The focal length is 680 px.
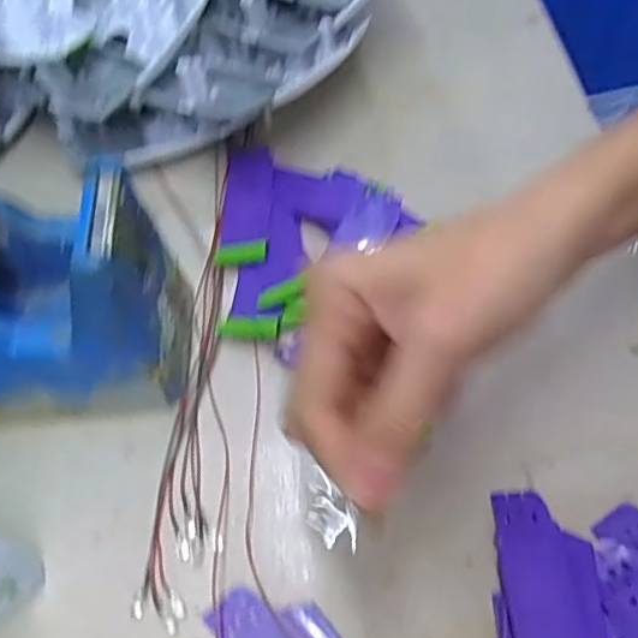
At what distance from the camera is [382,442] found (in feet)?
0.67

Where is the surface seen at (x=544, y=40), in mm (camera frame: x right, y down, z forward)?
(140, -163, 454)

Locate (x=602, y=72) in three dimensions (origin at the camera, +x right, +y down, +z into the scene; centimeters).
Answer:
(33.0, -27.0, 84.4)

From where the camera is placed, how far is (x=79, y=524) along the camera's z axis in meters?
0.29

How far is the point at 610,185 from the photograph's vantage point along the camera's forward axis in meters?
0.24

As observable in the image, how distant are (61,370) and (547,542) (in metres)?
0.22

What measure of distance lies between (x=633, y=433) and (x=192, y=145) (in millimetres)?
272

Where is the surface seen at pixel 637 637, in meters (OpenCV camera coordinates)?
(0.125, 0.126, 0.243)

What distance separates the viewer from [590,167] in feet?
0.80

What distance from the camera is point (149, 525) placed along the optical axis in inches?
11.18

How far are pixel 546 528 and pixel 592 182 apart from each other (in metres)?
0.14

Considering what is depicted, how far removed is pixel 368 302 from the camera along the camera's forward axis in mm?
218

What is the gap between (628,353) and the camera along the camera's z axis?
32.8 cm

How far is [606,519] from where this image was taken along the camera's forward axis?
281 mm

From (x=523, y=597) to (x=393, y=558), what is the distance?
0.06 m

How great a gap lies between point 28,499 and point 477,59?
1.180 feet

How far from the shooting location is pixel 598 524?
28.0cm

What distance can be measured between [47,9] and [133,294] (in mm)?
192
